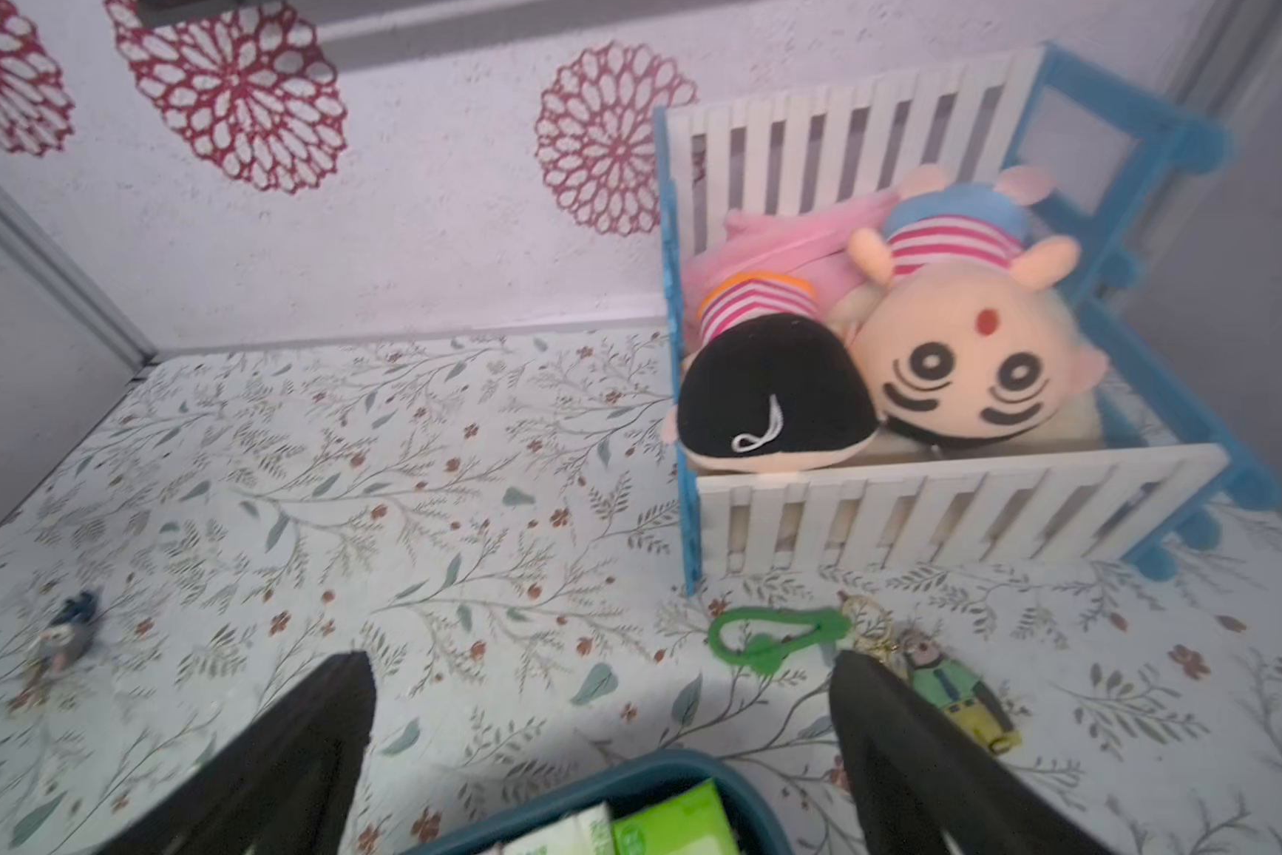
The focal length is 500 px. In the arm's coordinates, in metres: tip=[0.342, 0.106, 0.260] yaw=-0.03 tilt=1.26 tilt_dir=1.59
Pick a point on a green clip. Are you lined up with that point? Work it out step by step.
Green clip: at (767, 649)
Spot straight below the gripper: (668, 836)
Gap right in the image ≈ 0.069 m
Gap up in the image ≈ 0.094 m
Image right, in the arm's axes = (cos(yaw), sin(yaw)) = (cos(-0.03), sin(-0.03)) = (1.000, -0.030)
Image up, in the arm's axes = (-sin(yaw), cos(yaw)) = (0.030, 1.000)
Move = gap right * image right + gap up * image up = 0.069 * (1.000, -0.030) + 0.094 * (0.030, 1.000) = (0.072, 0.092) m
Target = tip + move = (0.342, 0.106) + (0.072, 0.092) = (0.414, 0.198) m
Distance to move = sqrt(0.072^2 + 0.092^2) = 0.117 m
Lined up (within 0.02 m)? 0.117 >= 0.02, so no
